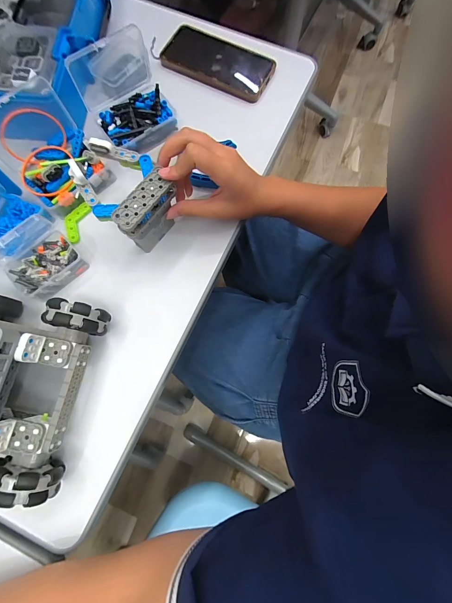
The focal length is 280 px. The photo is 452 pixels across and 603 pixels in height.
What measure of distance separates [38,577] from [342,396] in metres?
0.301

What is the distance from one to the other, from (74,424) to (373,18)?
163.6 centimetres

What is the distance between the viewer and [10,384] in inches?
9.44

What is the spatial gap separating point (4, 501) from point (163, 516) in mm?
399

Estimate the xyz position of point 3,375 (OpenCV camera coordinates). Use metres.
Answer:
(-0.185, 0.061, 0.228)

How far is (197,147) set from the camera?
258mm

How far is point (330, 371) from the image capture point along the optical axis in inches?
10.59

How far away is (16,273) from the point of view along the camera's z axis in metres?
0.309

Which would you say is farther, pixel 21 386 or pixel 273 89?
pixel 273 89

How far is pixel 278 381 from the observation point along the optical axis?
451mm

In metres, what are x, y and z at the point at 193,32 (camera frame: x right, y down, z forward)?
(-0.047, -0.391, 0.406)

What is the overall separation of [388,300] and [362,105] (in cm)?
117.0

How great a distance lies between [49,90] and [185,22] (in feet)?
0.808

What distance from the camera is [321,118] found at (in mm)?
1019

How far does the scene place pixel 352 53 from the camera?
3.512ft

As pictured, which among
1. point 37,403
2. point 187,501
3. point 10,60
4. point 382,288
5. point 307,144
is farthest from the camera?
point 307,144

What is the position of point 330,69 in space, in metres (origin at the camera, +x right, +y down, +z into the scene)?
(0.408, -0.903, 1.094)

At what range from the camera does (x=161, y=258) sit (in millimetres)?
343

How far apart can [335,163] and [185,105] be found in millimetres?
809

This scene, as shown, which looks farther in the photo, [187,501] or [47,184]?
[187,501]

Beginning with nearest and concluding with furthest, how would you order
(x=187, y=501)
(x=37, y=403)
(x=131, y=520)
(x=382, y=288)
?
(x=382, y=288), (x=37, y=403), (x=187, y=501), (x=131, y=520)

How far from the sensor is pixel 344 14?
1093 millimetres

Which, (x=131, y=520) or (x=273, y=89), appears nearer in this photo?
(x=273, y=89)
